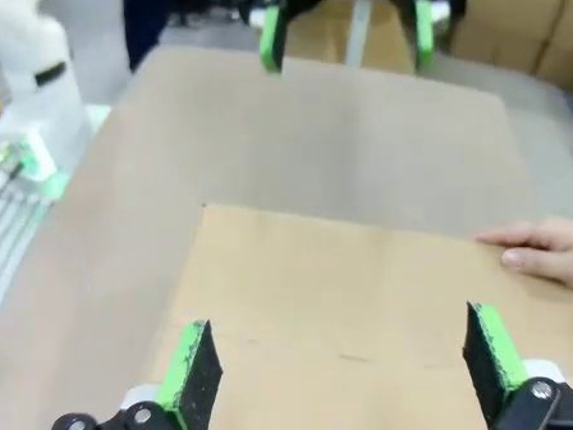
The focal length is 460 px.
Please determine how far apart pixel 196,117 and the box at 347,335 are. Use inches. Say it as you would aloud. sixteen inches
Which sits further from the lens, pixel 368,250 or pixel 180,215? pixel 180,215
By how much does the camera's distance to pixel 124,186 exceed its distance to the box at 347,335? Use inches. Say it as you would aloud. nine inches
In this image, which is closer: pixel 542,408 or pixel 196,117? pixel 542,408
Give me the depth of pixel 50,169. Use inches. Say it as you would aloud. twenty-seven inches
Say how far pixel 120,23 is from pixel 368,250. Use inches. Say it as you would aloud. one hundred three inches
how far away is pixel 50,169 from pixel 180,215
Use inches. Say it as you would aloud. thirteen inches
